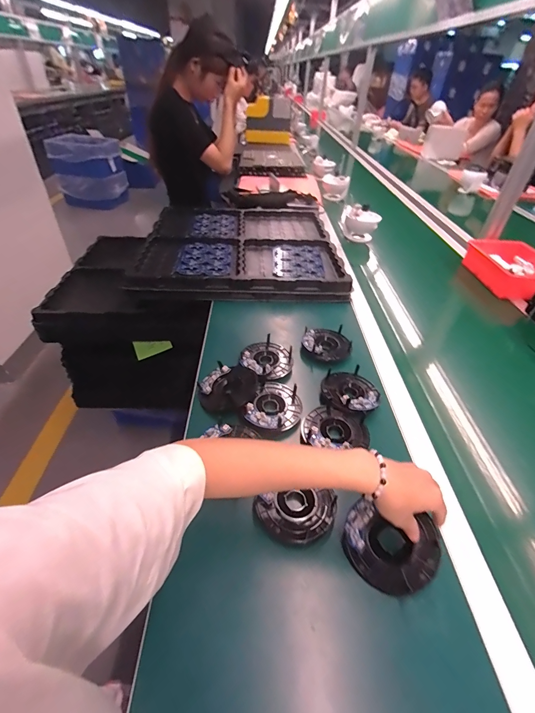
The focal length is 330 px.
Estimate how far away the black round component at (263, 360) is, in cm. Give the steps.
Endpoints: (246, 346), (291, 371)
Real span ≈ 9.8 cm
Span in the image = sqrt((291 - 246)^2 + (371 - 346)^2) = 51 px
Distance from the camera = focal length * real span / span in the image = 330 * 9.8 / 51 = 63.4 cm
